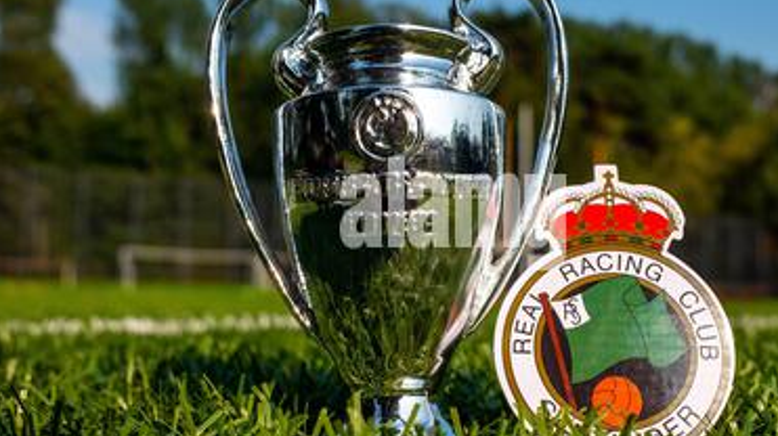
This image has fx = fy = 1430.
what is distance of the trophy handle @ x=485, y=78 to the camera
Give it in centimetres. 47.7 cm.
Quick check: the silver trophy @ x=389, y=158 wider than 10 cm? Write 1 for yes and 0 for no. 1
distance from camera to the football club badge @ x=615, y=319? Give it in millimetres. 459 mm.
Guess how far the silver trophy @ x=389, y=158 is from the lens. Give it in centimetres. 44.1 cm.
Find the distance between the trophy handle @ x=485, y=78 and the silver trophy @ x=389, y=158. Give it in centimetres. 5.5 cm.
